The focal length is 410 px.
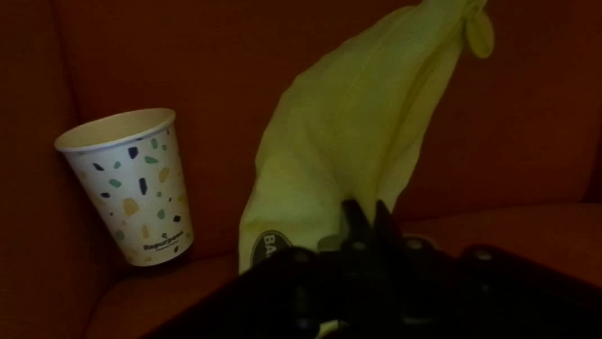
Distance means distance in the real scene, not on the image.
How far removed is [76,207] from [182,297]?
0.372 ft

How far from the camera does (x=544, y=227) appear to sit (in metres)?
0.439

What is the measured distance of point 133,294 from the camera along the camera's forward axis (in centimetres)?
35.5

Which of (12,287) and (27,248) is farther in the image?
(27,248)

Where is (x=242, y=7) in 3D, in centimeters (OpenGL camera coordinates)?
(-5.1, 14.0, -36.0)

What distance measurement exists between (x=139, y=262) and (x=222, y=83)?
16.9cm

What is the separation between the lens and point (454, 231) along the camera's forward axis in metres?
0.435

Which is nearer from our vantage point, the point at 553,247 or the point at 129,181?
the point at 129,181

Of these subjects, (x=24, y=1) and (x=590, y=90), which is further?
(x=590, y=90)

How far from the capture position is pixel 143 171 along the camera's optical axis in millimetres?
301

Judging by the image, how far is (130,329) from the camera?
31.7 cm

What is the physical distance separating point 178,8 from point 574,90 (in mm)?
414

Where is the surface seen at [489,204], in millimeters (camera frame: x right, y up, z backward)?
(209, -40, -467)

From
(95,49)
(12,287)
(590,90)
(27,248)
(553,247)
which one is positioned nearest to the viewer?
(12,287)

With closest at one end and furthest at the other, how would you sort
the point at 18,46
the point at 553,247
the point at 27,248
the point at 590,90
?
the point at 27,248
the point at 18,46
the point at 553,247
the point at 590,90

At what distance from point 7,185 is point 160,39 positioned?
0.176 metres

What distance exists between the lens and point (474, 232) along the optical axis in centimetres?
43.4

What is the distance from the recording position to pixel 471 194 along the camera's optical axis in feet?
1.500

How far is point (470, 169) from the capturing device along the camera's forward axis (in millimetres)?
448

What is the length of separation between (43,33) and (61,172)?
10.6 centimetres

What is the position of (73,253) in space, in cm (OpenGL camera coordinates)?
(-17.2, -6.4, -30.8)

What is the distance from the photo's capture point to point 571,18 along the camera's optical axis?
1.427 feet

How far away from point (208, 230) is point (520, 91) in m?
0.350
